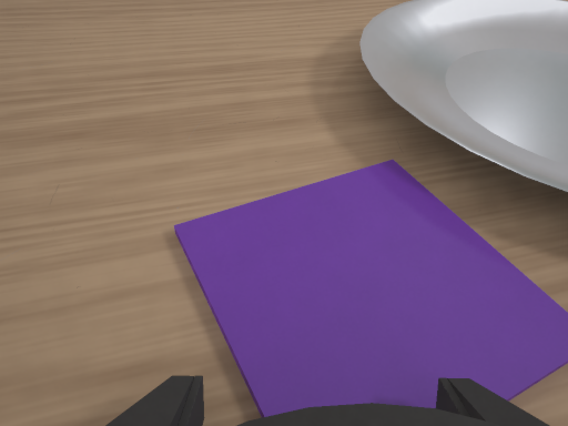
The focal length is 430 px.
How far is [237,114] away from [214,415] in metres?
0.156

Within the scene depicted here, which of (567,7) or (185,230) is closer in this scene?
(185,230)

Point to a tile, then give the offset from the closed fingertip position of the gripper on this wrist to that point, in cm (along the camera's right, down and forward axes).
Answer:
[368, 296], offset (1.9, -2.0, 3.1)

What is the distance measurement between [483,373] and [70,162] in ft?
0.595

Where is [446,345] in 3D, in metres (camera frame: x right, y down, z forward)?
(0.049, 0.040, 0.131)

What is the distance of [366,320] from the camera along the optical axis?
13.6 centimetres

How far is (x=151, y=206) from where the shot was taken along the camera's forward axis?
175 mm

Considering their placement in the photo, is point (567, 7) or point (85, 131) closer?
point (85, 131)

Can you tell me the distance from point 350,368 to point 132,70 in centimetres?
21.9

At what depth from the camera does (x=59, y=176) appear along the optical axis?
18.6 centimetres

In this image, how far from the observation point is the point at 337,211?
173 mm

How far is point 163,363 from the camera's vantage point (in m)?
0.127

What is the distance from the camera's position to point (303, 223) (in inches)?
6.56

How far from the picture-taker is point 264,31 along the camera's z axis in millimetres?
317

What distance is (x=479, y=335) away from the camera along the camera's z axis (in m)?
0.134

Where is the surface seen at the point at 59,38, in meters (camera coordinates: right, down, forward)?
(-0.151, -0.117, 0.290)

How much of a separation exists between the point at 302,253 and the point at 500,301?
0.068 metres

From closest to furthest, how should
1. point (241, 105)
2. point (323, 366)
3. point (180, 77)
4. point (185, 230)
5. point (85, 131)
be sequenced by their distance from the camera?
point (323, 366)
point (185, 230)
point (85, 131)
point (241, 105)
point (180, 77)
